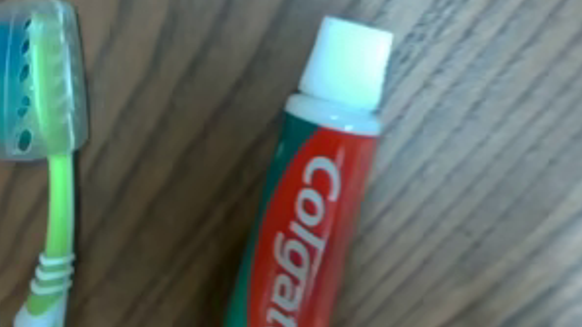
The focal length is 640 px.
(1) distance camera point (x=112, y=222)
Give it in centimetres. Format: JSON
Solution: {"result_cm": 16.0}
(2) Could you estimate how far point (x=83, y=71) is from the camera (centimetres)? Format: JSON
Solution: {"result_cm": 15.3}
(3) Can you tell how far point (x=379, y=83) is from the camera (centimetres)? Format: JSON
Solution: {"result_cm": 13.5}
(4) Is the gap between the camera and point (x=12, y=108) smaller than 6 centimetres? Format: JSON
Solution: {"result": false}
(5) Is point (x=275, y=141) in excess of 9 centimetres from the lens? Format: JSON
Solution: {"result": true}
